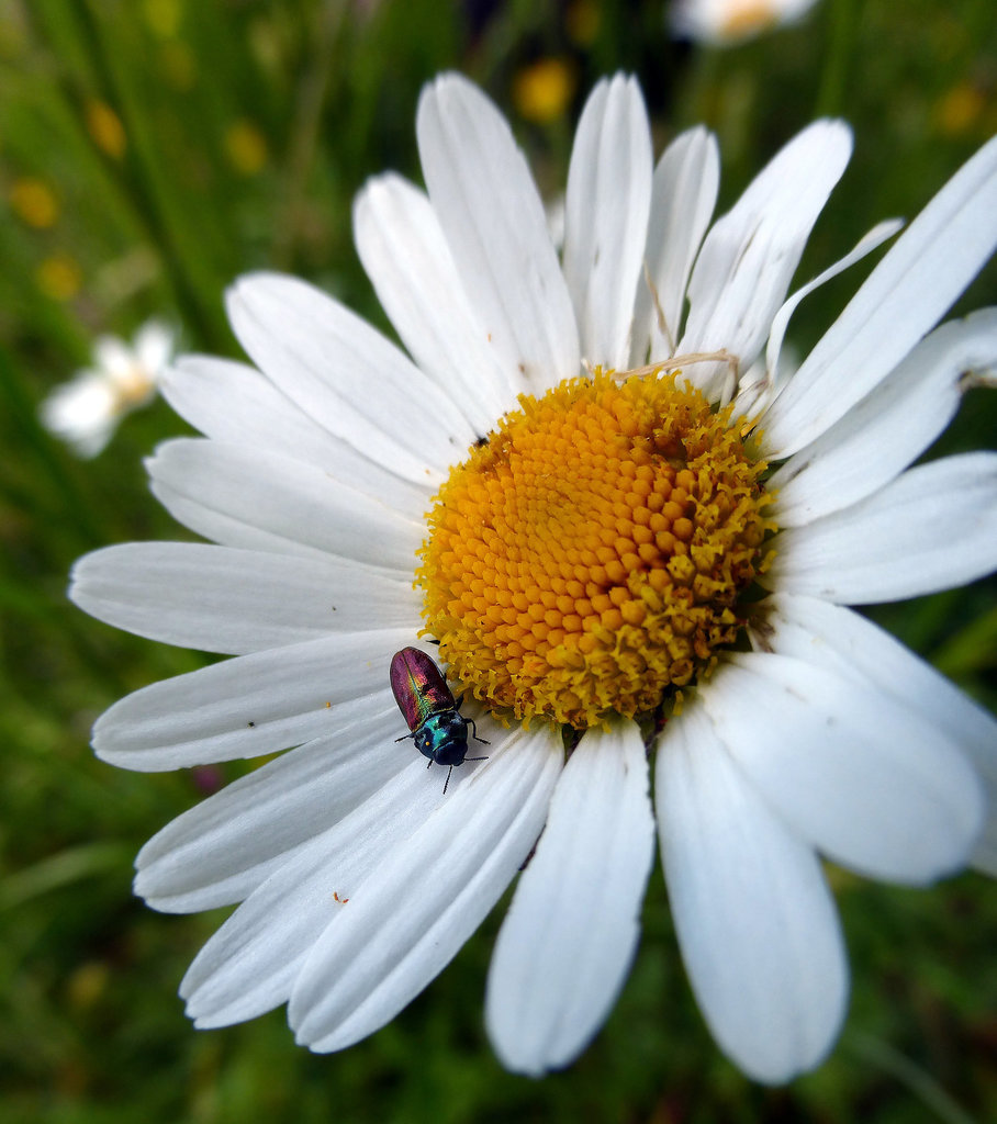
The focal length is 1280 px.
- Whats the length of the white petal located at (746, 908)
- 1.4 centimeters
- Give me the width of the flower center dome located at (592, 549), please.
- 1.5 centimeters
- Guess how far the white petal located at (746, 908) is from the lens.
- 4.9 centimeters
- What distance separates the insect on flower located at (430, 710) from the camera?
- 6.0 centimeters
